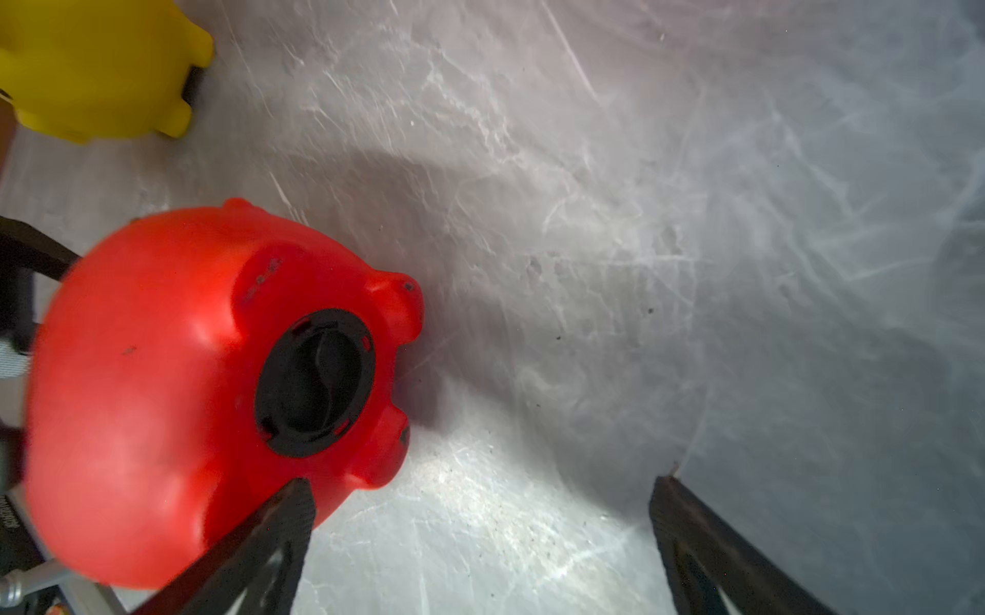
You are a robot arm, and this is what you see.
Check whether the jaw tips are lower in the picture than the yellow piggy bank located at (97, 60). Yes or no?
Yes.
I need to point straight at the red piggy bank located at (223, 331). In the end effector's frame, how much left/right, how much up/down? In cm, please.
It's 6.2 centimeters left and 4.5 centimeters up.
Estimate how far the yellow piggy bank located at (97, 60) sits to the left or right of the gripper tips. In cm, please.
Should be 22.5 centimeters left.
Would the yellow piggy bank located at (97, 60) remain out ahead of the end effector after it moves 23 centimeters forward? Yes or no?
no
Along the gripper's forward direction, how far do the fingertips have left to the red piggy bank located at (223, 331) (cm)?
About 0.7 centimeters along the axis.
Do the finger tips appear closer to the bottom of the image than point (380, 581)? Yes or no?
No.
